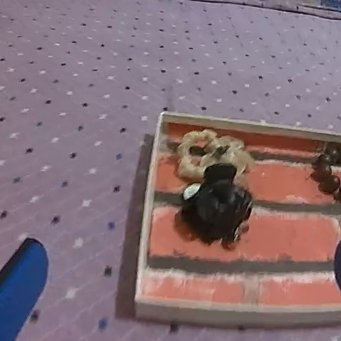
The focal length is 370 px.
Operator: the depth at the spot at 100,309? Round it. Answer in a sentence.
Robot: In this image, the depth of the spot at 100,309 is roughly 28 cm.
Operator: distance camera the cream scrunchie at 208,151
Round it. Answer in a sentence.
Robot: The camera sees the cream scrunchie at 208,151 at a depth of 41 cm.
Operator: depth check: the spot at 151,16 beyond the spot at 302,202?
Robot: Yes.
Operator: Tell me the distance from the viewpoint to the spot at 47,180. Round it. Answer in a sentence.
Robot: In this image, the depth of the spot at 47,180 is roughly 38 cm.
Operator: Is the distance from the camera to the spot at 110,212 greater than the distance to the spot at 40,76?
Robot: No.
